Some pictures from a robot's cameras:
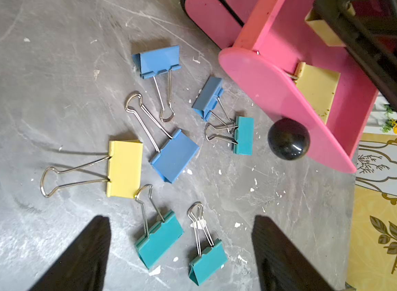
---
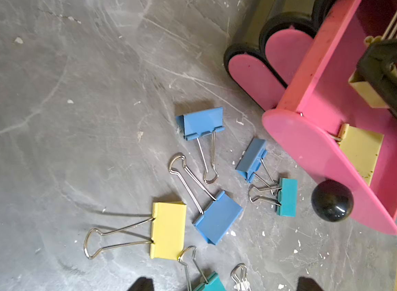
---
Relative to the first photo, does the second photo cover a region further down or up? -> Up
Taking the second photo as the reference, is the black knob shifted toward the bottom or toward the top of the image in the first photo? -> Toward the top
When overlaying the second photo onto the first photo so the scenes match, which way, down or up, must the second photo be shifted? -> Up
